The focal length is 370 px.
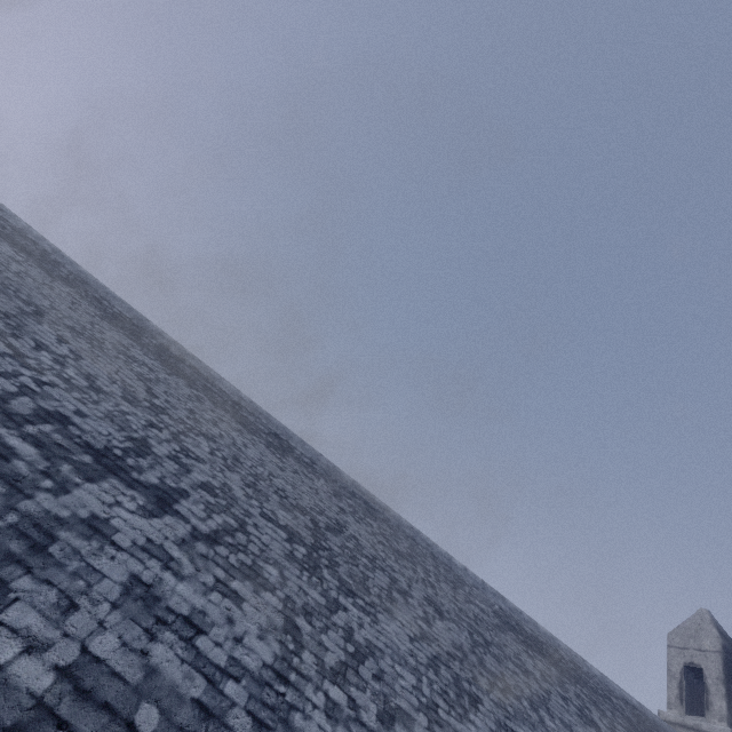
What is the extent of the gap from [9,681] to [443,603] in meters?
7.42

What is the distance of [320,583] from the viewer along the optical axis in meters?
5.98

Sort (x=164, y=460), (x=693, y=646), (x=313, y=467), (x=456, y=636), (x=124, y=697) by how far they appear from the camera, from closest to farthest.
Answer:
(x=124, y=697)
(x=164, y=460)
(x=456, y=636)
(x=313, y=467)
(x=693, y=646)

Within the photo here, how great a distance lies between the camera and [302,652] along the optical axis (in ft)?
15.2

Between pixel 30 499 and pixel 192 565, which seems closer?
pixel 30 499

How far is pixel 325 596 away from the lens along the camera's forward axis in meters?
5.79

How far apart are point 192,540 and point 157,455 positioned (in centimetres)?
178

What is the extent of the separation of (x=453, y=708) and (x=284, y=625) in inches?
120

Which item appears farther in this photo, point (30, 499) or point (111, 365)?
point (111, 365)

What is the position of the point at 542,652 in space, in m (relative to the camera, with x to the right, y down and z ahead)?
(4.43, 7.18, 9.17)

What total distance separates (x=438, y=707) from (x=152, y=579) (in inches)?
176

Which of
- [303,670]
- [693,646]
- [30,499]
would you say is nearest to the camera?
[30,499]

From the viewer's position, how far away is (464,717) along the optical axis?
550cm

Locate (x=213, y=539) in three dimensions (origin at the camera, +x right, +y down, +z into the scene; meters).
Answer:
(-2.21, 2.51, 5.30)

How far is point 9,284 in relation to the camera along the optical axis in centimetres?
782

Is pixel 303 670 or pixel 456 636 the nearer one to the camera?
pixel 303 670

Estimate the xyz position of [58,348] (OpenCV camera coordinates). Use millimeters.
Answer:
(-5847, -338, 6969)

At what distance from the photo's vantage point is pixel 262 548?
581 cm

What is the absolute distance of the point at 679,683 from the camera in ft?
37.7

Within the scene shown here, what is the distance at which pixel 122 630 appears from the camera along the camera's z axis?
3564mm

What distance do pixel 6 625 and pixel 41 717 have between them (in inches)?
31.5

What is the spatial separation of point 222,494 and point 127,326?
20.4 feet

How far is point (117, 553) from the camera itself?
417 centimetres
